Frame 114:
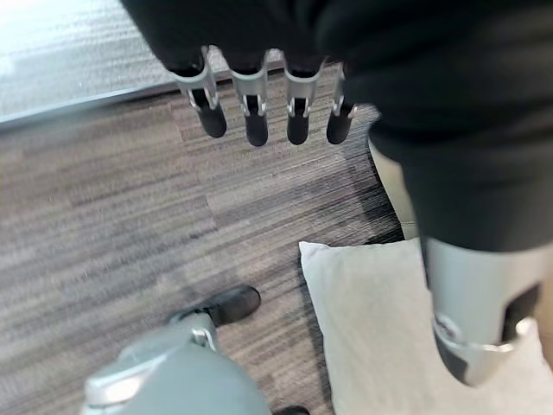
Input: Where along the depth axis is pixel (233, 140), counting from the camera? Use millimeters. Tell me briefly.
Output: 616 mm, roughly.
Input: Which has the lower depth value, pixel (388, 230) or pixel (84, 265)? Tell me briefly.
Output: Pixel (84, 265), by the look of it.
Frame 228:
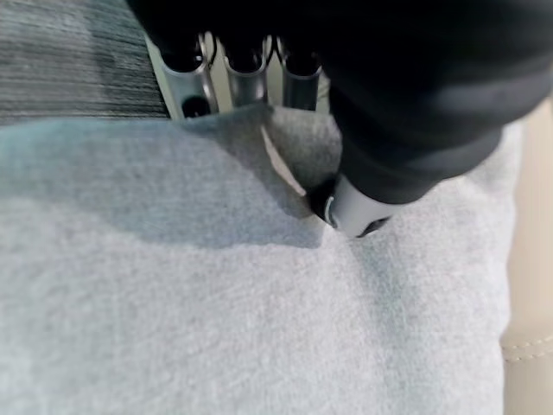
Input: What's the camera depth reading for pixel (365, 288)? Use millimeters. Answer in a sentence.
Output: I'd say 126 mm.
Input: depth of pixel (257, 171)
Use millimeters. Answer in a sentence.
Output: That's 112 mm.
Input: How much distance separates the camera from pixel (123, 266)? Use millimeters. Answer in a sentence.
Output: I'd say 89 mm.
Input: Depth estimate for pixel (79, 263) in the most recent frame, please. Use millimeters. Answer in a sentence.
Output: That's 85 mm.
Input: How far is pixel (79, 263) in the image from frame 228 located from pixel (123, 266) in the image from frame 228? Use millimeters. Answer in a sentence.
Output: I get 13 mm.
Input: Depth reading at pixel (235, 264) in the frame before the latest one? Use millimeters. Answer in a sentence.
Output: Pixel (235, 264) in the frame before the latest one sits about 568 mm away.
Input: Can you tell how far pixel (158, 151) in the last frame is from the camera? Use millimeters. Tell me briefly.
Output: Depth: 101 mm.
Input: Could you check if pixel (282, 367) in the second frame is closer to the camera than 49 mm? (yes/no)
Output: No
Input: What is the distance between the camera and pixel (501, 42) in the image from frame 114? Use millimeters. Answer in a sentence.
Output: It's roughly 41 mm from the lens.
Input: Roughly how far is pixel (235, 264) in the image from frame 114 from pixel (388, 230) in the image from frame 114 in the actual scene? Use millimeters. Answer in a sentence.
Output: The distance is about 378 mm.
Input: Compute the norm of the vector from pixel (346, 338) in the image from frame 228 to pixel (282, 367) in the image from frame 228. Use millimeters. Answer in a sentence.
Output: They're about 32 mm apart.
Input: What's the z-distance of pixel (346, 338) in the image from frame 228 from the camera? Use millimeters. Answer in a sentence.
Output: It's 118 mm away.
